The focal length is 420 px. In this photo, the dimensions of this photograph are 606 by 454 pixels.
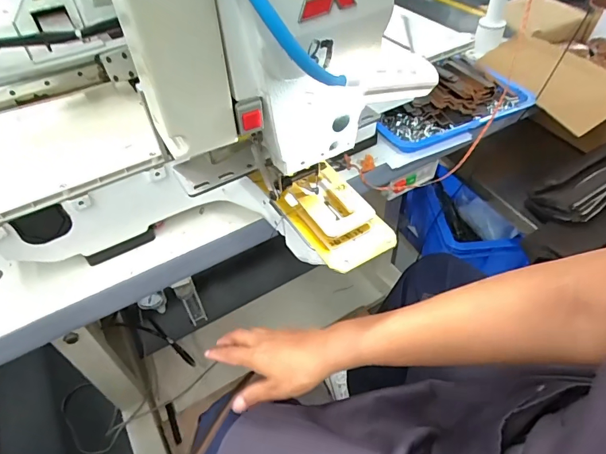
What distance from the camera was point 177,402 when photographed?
1035mm

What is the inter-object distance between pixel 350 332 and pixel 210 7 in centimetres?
31.6

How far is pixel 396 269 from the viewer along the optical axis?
1218 millimetres

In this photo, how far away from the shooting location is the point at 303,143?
0.305m

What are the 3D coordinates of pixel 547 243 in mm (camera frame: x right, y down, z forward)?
(367, 25, 625)

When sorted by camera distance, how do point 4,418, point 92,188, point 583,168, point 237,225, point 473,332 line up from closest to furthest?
point 473,332 → point 92,188 → point 237,225 → point 583,168 → point 4,418

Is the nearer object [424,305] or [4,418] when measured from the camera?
[424,305]

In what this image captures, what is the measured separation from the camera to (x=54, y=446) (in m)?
1.035

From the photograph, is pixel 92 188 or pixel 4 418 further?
pixel 4 418

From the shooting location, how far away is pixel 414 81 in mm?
285

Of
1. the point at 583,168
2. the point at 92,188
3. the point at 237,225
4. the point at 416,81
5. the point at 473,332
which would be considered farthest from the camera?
the point at 583,168

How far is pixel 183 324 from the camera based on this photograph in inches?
42.77

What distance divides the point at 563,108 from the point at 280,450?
2.243 feet

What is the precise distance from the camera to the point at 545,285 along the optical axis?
0.346 metres

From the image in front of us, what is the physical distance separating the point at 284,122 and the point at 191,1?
9.5 centimetres

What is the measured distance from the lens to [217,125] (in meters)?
0.259

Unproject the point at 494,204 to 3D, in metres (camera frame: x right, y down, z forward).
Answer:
(0.384, -0.044, 0.835)

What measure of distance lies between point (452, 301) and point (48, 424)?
43.69 inches

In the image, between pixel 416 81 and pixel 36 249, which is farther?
pixel 36 249

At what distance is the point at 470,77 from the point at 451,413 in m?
0.534

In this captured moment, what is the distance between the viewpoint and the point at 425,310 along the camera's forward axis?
394 mm

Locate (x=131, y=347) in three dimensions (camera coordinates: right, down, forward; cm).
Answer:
(-45.0, 31.5, 109.0)

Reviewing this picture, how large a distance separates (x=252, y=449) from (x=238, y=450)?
15 mm
